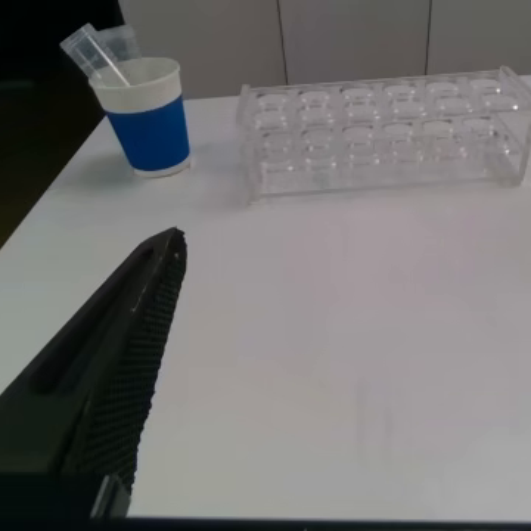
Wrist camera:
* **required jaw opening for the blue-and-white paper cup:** 6 cm.
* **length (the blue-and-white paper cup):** 11 cm.
